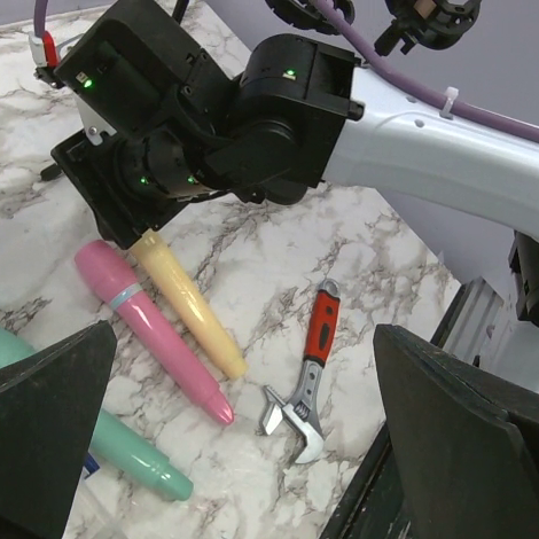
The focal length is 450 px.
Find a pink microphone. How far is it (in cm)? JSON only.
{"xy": [106, 272], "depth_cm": 44.8}
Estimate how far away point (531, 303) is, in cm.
32.8
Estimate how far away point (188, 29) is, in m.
0.741
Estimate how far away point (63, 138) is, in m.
0.539
